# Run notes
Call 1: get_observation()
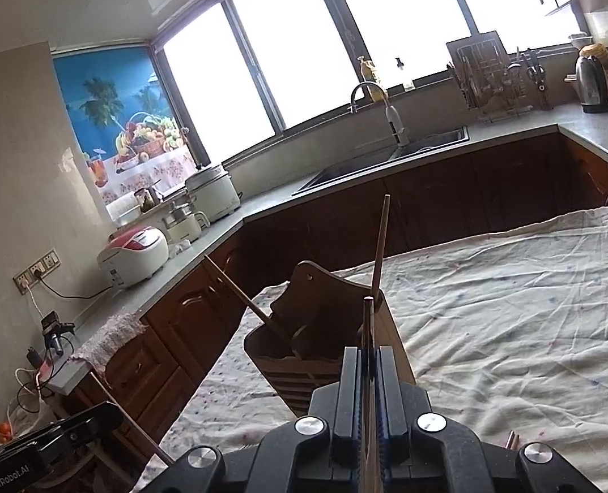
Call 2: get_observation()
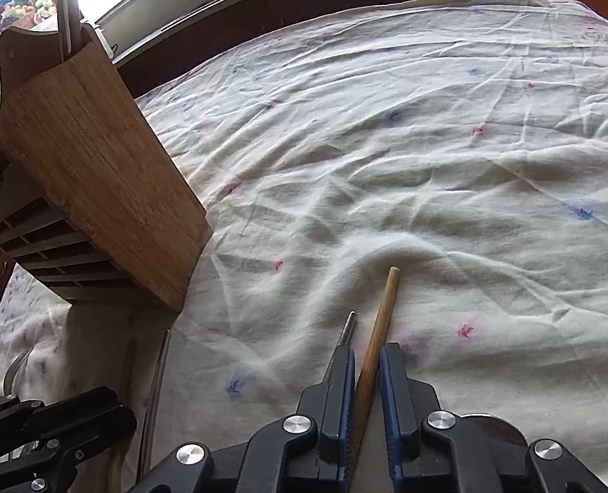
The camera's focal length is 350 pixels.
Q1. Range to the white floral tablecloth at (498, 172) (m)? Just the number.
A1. 0.15

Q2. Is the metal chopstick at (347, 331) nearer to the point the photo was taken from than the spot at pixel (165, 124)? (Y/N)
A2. Y

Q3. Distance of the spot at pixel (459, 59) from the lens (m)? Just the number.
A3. 0.23

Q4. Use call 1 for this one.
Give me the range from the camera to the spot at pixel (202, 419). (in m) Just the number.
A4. 0.49

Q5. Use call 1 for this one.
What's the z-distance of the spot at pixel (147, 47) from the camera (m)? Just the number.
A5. 2.16

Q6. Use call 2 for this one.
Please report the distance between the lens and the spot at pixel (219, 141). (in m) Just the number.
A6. 0.28

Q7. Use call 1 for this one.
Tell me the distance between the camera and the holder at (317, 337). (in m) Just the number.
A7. 0.34

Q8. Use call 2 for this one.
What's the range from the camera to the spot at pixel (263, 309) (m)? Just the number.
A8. 0.16

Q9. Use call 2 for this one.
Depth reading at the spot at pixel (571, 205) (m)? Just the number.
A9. 0.12

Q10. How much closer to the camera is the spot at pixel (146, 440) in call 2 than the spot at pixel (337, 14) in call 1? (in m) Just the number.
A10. 1.59

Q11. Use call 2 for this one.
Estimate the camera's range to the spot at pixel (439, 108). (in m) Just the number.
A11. 0.20

